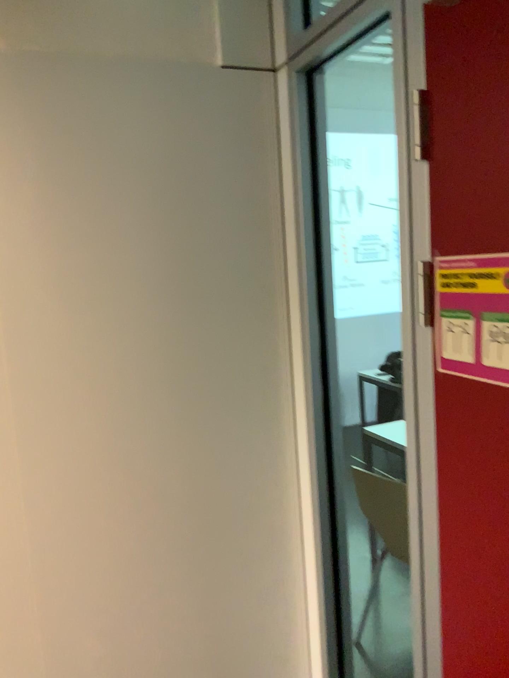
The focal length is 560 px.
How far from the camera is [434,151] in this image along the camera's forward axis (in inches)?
39.0

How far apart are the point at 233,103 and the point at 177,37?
0.68ft

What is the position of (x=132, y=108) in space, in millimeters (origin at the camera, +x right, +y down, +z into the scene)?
(-296, -547, 1383)

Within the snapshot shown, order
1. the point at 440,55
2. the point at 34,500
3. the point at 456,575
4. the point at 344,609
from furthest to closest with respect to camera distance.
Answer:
the point at 344,609
the point at 34,500
the point at 456,575
the point at 440,55

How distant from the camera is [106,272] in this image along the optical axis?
4.55 ft

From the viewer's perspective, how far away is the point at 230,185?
149 centimetres

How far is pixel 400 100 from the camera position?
1.03 metres

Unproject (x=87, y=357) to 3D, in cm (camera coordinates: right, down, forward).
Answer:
(-41, 6, 139)

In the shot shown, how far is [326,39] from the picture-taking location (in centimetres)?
129

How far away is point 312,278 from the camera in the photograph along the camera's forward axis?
60.0 inches

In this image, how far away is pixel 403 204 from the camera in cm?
107

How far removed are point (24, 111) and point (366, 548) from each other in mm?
1503

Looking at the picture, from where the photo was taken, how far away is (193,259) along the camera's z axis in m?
1.47

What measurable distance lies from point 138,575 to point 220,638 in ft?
1.07

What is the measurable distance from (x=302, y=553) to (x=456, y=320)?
987mm

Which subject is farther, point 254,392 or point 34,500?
point 254,392

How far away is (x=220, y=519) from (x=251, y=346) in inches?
19.1

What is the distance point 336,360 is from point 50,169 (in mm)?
876

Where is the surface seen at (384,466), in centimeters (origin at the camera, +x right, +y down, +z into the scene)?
(39, 41, 170)

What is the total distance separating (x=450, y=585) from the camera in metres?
1.07

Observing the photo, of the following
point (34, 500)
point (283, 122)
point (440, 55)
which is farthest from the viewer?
point (283, 122)

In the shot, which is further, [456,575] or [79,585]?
[79,585]

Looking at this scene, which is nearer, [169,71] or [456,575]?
[456,575]
